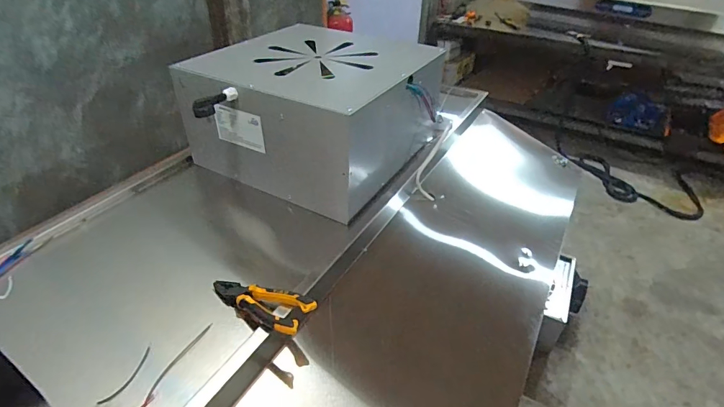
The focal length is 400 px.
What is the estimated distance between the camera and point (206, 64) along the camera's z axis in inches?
30.41

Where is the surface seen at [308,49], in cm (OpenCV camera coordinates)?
(-11.3, -32.3, 84.6)

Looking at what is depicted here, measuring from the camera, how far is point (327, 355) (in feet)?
2.01

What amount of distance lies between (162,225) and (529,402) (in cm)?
139.7

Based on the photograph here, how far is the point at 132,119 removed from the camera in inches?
50.84

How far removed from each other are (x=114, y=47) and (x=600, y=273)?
2246 mm

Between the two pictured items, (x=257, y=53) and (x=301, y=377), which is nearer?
(x=301, y=377)

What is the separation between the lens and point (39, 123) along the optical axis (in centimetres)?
105.8

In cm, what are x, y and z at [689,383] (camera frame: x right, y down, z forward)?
(128.4, 70.8, 157.9)

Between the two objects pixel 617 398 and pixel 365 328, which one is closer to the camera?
pixel 365 328

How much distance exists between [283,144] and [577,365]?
1.56 meters

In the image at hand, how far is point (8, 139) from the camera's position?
1013 mm

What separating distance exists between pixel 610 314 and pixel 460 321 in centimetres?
151.5

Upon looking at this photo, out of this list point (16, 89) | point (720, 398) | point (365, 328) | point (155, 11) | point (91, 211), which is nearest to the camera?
point (365, 328)

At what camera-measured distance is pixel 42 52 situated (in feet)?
3.31

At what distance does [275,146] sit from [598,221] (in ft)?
6.94

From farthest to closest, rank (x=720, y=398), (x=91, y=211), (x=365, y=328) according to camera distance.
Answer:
(x=720, y=398) > (x=91, y=211) > (x=365, y=328)

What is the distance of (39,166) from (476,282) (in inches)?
46.41

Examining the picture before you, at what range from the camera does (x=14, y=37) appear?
0.94 meters

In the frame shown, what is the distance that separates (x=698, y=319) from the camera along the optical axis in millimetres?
1827

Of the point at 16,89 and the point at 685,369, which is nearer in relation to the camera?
the point at 16,89

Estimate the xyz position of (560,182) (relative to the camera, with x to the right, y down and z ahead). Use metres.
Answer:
(1.285, -0.138, 2.607)

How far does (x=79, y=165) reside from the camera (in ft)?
3.90
